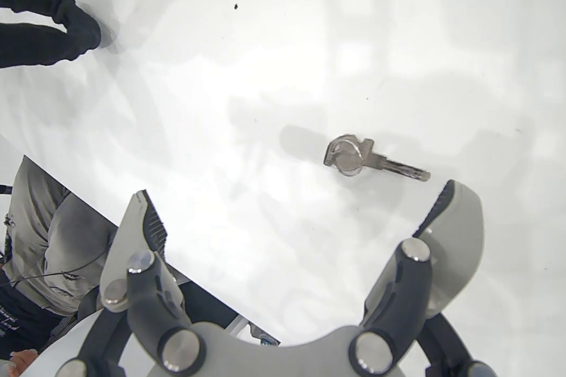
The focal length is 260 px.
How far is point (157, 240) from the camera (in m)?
0.10
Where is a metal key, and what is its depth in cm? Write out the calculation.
Pixel: (349, 154)
Edge pixels: (327, 150), (430, 174)
Apparent span = √((430 − 327)² + (174 − 150)²) = 106 px
Real span ≈ 6.4 cm
Distance = focal length × real span / apparent span = 260 × 6.4 / 106 = 15.7 cm
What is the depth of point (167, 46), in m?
0.19
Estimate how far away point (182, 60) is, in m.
0.19
